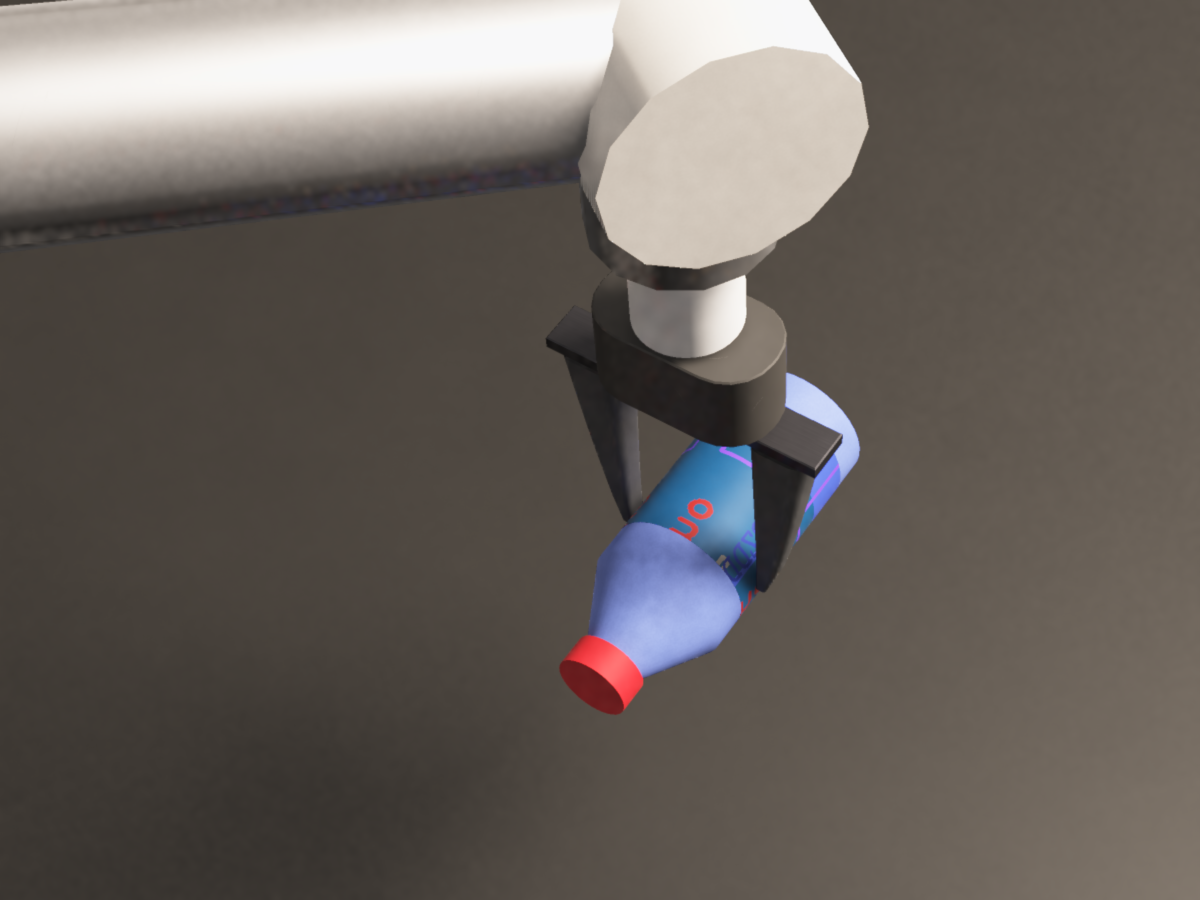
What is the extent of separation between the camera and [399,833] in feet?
3.669

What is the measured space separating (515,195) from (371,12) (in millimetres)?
711

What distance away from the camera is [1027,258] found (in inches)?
53.46

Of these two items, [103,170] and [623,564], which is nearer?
[103,170]

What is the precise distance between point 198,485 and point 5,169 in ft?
2.042

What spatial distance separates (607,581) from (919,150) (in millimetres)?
576

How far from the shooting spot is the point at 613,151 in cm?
68.6

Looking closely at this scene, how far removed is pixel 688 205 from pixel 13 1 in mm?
886

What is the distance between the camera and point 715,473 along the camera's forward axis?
3.055 ft

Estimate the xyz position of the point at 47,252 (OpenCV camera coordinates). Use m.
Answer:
(-0.313, -0.112, 1.349)

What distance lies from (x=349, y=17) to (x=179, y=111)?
0.057m

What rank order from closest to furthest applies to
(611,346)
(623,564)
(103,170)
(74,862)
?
(103,170), (611,346), (623,564), (74,862)

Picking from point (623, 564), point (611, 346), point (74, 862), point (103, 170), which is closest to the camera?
point (103, 170)

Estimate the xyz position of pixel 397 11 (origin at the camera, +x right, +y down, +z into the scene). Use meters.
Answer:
(-0.057, -0.124, 0.675)

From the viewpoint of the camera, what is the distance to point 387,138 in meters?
0.673

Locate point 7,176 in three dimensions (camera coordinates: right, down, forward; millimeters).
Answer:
(-158, -73, 634)

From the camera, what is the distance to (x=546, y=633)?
1.191 meters

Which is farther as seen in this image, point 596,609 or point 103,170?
point 596,609

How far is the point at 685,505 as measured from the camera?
36.34 inches

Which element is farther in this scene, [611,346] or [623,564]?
[623,564]

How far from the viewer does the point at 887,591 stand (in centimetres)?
121.0

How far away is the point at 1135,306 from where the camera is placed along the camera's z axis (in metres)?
1.336

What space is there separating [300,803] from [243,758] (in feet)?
0.125
